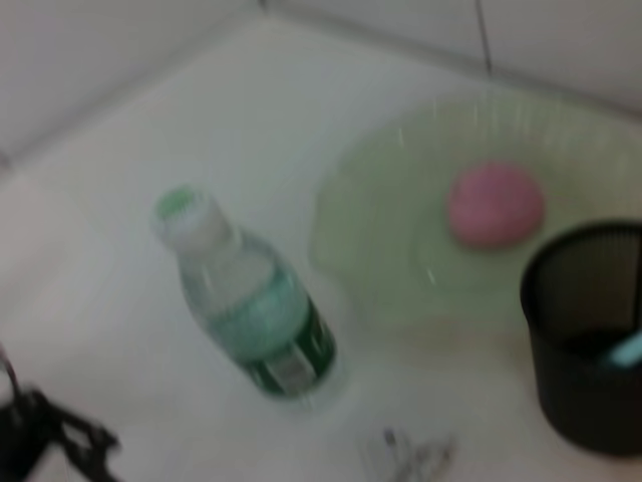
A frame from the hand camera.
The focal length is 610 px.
1. From this vantage point, how far off is pixel <527, 362>?
36.2 cm
2. how far apart pixel <103, 306> and pixel <118, 357>
6.2 cm
3. What depth would a depth sensor at the camera report for pixel <103, 306>?
50.8 cm
4. Which of pixel <118, 357> and pixel <83, 196> is at the front, depth-wise?
pixel <118, 357>
5. ok so pixel <403, 460> and pixel <493, 223>, which one is further away from the camera in this shot
pixel <493, 223>
6. If I'm looking through this camera, how far away is pixel <177, 423>?
40.9 cm
7. How long would a straight line from pixel <527, 362> to pixel <403, 460> be?
9.3 cm
